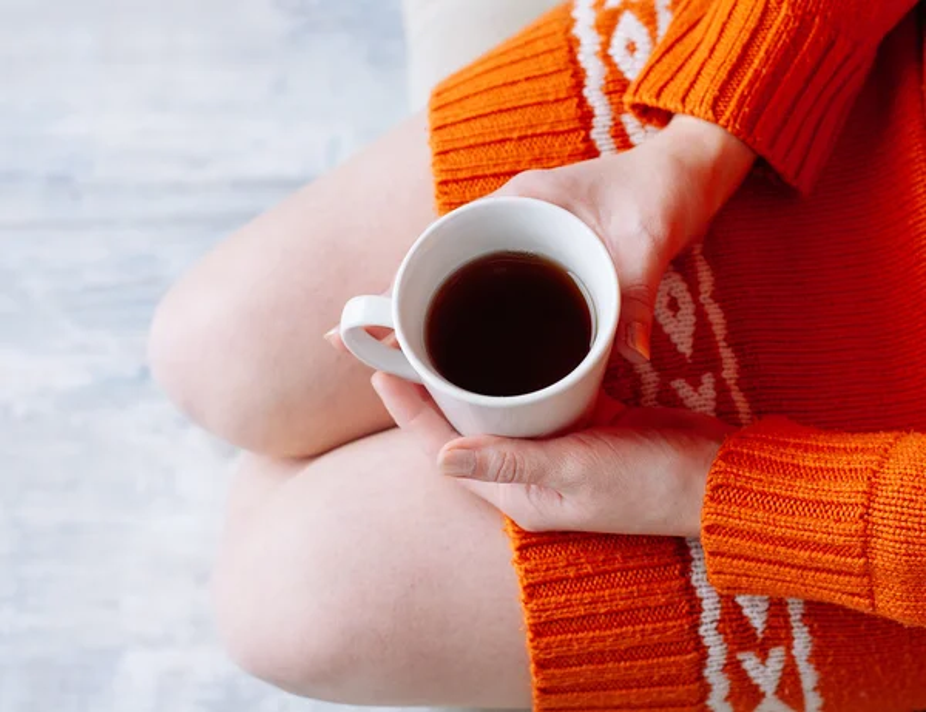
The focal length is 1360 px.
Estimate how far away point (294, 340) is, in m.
0.682
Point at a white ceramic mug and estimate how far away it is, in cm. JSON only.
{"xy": [456, 254], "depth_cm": 54.1}
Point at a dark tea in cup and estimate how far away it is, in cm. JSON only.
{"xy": [508, 325], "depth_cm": 55.6}
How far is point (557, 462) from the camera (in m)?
0.564
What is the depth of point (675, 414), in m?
0.617
